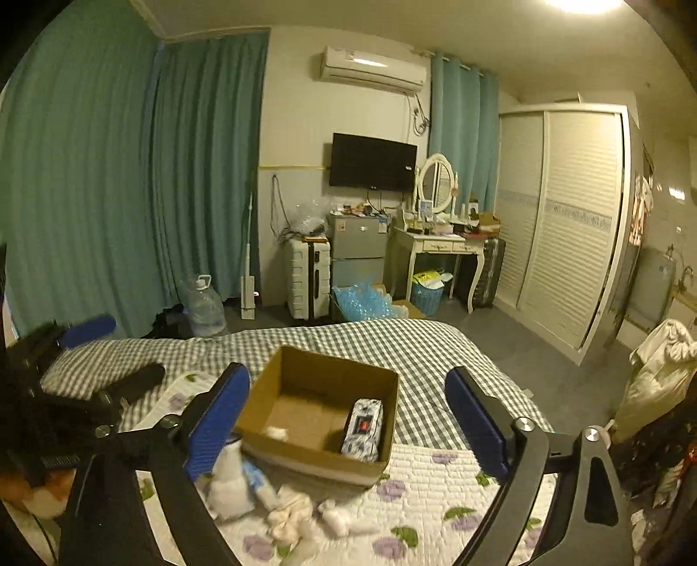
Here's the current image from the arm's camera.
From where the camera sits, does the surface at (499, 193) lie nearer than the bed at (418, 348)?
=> Nope
